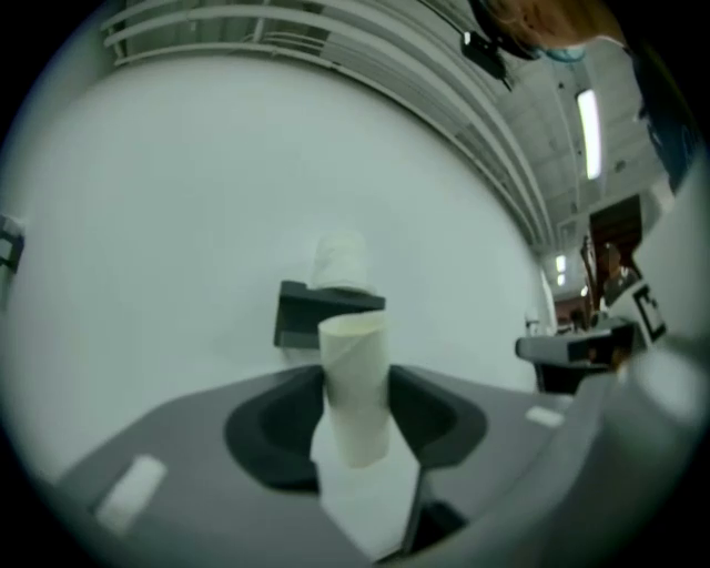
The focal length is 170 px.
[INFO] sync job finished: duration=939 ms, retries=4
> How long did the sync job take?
The sync job took 939 ms.
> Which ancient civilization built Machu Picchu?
Machu Picchu was built by the Inca civilization.
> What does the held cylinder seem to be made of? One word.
Cardboard
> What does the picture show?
A fisheye view of a gripper holding a pale, hollow cylinder in front of a white surface, with a person's face partly visible at the top right.
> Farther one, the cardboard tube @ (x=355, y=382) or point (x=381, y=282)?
Point (x=381, y=282).
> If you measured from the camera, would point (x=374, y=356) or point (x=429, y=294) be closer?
Point (x=374, y=356).
